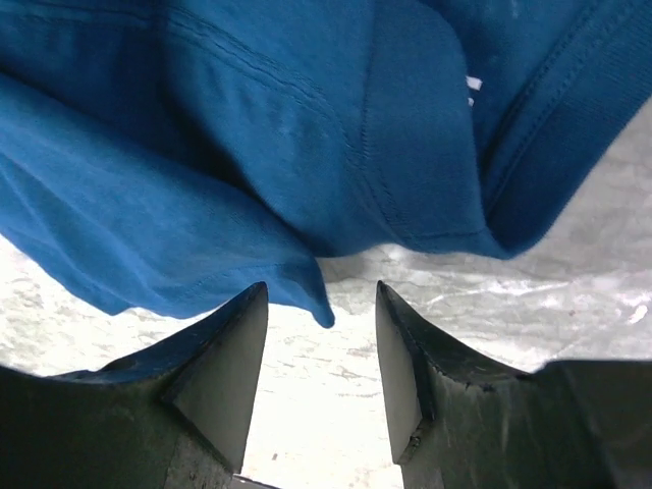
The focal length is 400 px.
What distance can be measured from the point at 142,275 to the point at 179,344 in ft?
0.279

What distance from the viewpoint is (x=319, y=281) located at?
0.153 meters

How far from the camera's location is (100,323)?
0.255 meters

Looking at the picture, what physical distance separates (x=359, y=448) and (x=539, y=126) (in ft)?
0.771

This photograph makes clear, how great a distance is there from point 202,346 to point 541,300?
0.126 meters

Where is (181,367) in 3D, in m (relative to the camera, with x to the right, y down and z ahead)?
(-0.028, 0.023, 0.074)

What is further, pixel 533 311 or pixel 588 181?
pixel 533 311

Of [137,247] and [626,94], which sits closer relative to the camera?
[626,94]

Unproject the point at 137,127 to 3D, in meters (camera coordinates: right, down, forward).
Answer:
(-0.055, -0.032, 0.111)

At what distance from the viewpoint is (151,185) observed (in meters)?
0.113

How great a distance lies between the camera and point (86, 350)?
28.7cm

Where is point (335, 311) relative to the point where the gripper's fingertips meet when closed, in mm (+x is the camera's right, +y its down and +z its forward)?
(6, 14, 37)

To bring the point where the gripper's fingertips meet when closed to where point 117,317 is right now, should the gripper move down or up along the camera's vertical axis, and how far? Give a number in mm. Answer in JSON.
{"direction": "down", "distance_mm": 28}

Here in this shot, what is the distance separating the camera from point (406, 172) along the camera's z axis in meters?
0.099

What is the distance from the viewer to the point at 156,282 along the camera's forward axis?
162 mm

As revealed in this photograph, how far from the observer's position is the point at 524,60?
0.340ft

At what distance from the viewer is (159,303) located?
0.181m

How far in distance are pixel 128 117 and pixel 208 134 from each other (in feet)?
0.070

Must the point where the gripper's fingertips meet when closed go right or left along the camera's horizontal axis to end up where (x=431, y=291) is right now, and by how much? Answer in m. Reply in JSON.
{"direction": "right", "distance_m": 0.045}

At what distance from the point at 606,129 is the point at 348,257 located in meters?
0.096

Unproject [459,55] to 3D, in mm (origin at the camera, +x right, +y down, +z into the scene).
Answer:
(27, -41, 86)

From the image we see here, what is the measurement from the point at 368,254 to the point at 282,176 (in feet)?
0.186

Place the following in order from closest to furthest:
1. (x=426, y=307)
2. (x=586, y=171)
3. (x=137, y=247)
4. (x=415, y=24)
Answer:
(x=415, y=24) → (x=586, y=171) → (x=137, y=247) → (x=426, y=307)

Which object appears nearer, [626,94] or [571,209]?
[626,94]

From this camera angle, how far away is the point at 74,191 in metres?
0.119

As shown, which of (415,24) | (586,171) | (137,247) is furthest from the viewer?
(137,247)

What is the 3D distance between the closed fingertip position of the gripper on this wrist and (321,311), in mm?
13
